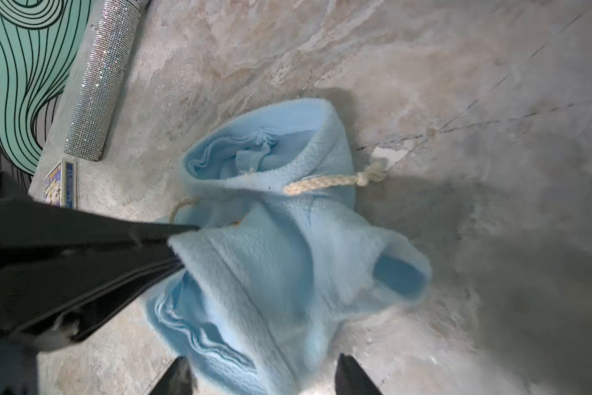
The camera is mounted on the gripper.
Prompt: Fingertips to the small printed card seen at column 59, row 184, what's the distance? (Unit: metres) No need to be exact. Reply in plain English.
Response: 0.41 metres, roughly.

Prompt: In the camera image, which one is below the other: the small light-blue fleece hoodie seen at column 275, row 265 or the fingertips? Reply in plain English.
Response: In the camera image, the fingertips are below the small light-blue fleece hoodie seen at column 275, row 265.

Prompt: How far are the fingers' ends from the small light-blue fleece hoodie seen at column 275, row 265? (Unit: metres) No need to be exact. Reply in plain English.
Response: roughly 0.04 metres

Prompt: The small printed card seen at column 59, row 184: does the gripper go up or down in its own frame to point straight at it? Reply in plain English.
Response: Shift down.

